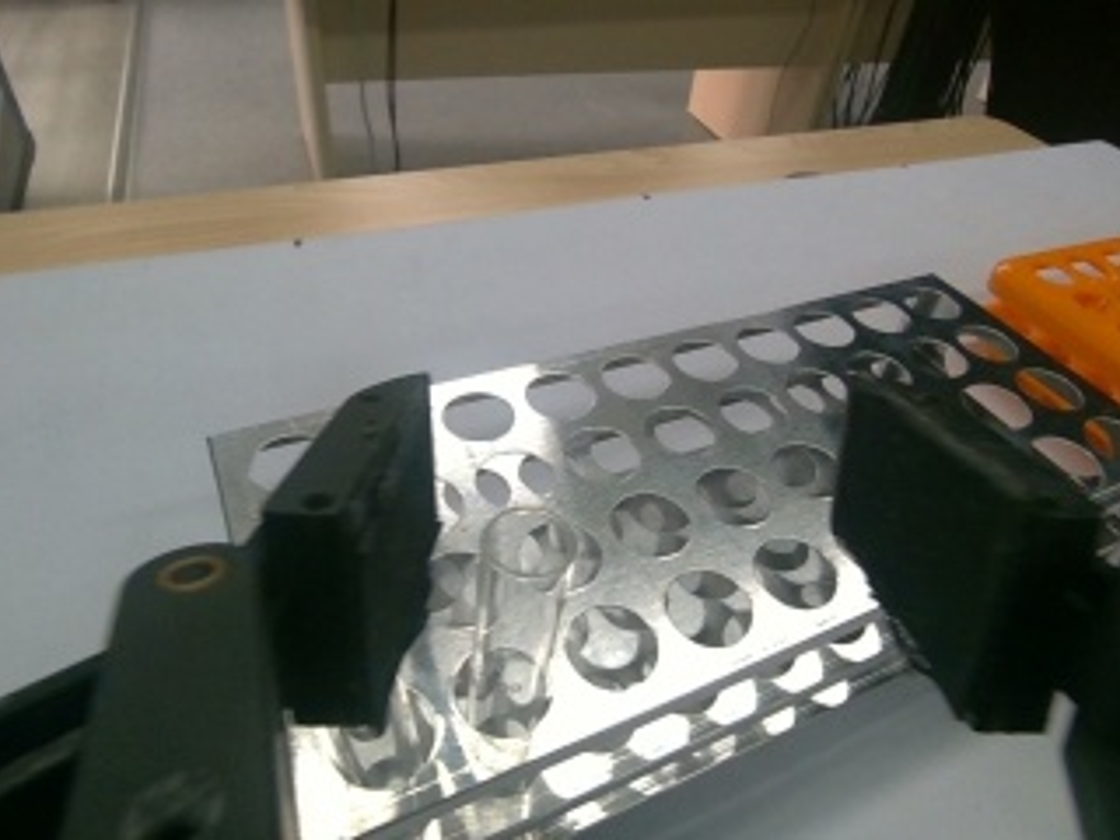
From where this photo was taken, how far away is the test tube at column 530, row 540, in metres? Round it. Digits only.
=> 0.17
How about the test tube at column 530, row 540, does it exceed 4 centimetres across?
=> No.
